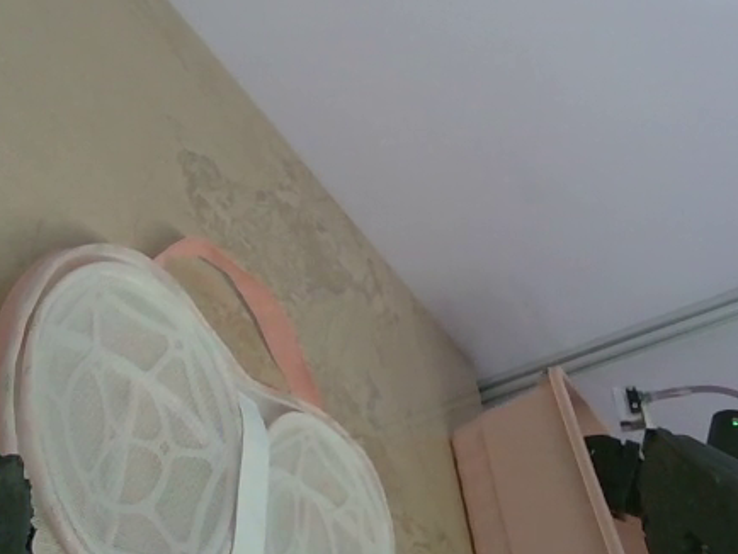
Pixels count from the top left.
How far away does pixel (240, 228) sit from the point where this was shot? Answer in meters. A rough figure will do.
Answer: 0.51 m
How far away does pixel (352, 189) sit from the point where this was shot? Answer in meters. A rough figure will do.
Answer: 0.74 m
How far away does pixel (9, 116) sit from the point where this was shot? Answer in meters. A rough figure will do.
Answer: 0.32 m
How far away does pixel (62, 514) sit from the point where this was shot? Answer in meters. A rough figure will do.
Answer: 0.23 m
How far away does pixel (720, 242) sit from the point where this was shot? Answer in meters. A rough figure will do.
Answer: 0.88 m
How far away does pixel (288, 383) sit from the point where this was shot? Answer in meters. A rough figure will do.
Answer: 0.48 m
